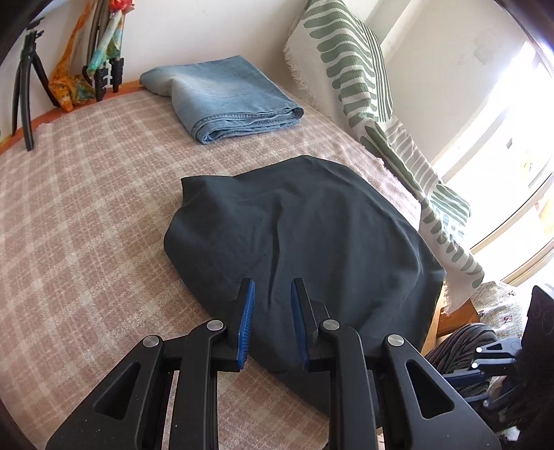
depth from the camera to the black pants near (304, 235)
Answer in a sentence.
Relative to the camera, the black pants near (304, 235) sits at a depth of 19.2cm.
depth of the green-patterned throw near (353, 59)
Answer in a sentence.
Relative to the camera, the green-patterned throw near (353, 59) sits at a depth of 42.2cm.
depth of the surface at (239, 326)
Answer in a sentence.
Relative to the camera, the surface at (239, 326) sits at a depth of 7.4cm.
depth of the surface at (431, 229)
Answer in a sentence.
Relative to the camera, the surface at (431, 229) sits at a depth of 48.9cm.
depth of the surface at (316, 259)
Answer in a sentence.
Relative to the camera, the surface at (316, 259) sits at a depth of 18.2cm.
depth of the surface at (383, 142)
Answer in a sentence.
Relative to the camera, the surface at (383, 142) sits at a depth of 50.2cm.
